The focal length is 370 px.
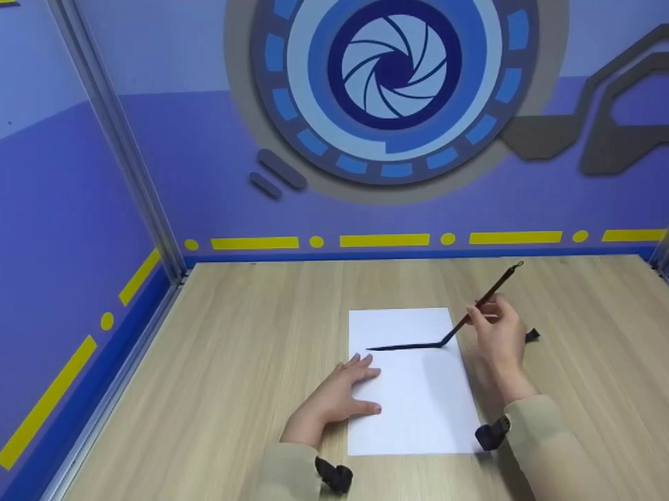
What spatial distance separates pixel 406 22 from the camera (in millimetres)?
617

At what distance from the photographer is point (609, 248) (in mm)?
867

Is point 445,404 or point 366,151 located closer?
point 445,404

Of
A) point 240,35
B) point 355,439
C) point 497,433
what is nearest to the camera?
point 497,433

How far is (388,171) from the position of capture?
0.79 m

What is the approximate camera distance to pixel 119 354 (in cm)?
78.8

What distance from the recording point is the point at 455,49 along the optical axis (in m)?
0.64

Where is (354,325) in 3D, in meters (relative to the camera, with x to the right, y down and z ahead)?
(0.042, 0.155, 0.762)

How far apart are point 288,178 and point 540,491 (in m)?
0.69

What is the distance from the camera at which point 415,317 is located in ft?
2.53

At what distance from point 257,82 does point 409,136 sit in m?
0.31

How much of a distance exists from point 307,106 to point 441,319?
510mm

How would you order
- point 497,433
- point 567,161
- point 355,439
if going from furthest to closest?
point 567,161
point 355,439
point 497,433

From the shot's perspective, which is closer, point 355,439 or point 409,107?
point 355,439

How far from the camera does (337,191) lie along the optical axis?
0.83 m

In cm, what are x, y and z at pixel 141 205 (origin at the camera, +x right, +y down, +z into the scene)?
(-42.7, -9.9, 84.5)

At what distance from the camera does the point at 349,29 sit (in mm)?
630

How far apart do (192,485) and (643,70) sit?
39.95 inches

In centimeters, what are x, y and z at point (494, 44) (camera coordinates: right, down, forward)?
(28.2, -36.3, 62.8)

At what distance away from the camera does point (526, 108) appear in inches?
27.29

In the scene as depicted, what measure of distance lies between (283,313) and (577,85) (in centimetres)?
73.0

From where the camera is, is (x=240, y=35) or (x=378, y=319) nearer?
(x=240, y=35)

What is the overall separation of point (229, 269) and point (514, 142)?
0.72 m
